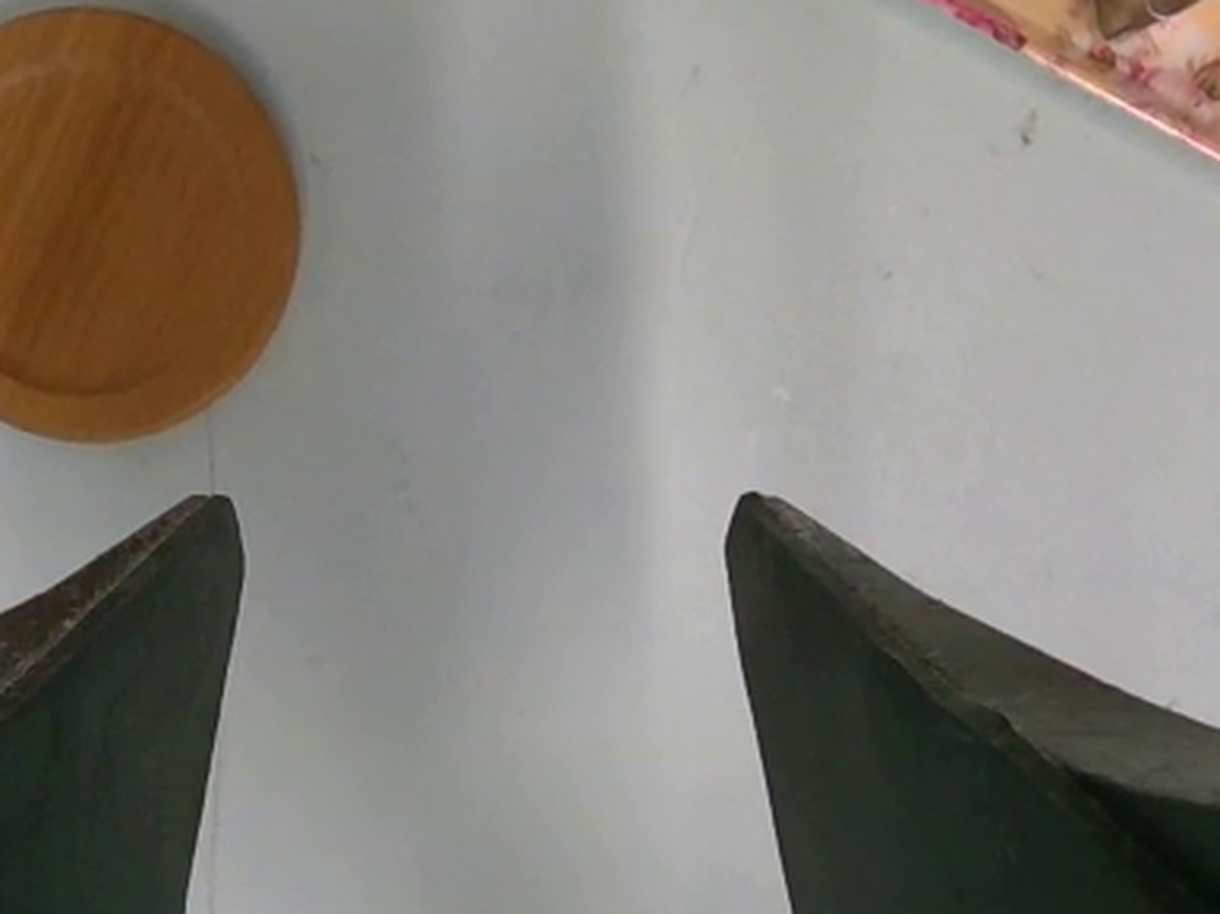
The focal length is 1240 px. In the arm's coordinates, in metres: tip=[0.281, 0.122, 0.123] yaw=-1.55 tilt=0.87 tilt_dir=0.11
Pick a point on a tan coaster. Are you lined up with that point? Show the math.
Tan coaster: at (86, 190)
Where the gripper would land if lowered straight down: (542, 458)
Gap right in the picture ≈ -0.094 m
Gap up in the picture ≈ 0.056 m
Picture right, in the arm's axes = (cos(yaw), sin(yaw)) = (cos(-1.55), sin(-1.55)) = (0.021, -1.000)
Picture up, in the arm's axes = (-sin(yaw), cos(yaw)) = (1.000, 0.021)
Move = gap right × picture right + gap up × picture up = -0.094 × (0.021, -1.000) + 0.056 × (1.000, 0.021) = (0.054, 0.095) m
Goal = tip + move = (0.281, 0.122) + (0.054, 0.095) = (0.335, 0.217) m
Length of the move = √(0.054² + 0.095²) = 0.109 m
Lined up (within 0.02 m)? 0.109 ≥ 0.02, so no
